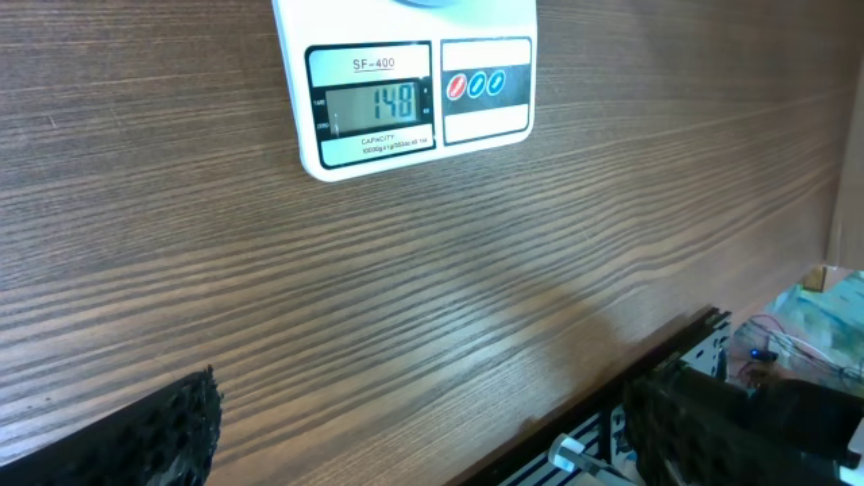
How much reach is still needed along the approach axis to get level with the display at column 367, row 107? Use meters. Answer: 0.149 m
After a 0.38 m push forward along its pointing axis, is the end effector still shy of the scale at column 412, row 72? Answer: No
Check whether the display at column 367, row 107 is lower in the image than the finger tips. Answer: No
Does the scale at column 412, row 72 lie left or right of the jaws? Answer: Left
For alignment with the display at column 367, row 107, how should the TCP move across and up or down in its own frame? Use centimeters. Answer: Left: 3.1 cm, up: 3.8 cm
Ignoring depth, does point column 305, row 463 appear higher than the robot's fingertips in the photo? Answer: No
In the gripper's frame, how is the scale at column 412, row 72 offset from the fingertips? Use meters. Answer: Left: 0.010 m, up: 0.053 m, forward: 0.165 m
